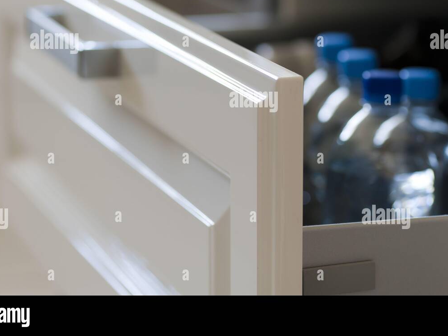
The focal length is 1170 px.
Between the blue bottle cap near [331, 45] and the spot at [251, 139], how far is it? Round it. Say it as you would aloud.
Thirty-nine centimetres
What is the distance between the camera and the blue bottle cap near [331, 45]? Round it. Say it as you would aloud.
One hundred three centimetres
Estimate the distance from the camera to the spot at [444, 42]. Round it. Say it as you would aloud.
One hundred fourteen centimetres
What's the camera depth reading for the spot at [68, 226]? Round it. Say it as you would aloud.
Eighty-eight centimetres
Give me the range from the camera to the spot at [154, 269]. Round it. Say it as you would aloud.
Seventy-seven centimetres
camera to the spot at [251, 139] distance pls
Round it. Say it as you would aloud.
Sixty-five centimetres
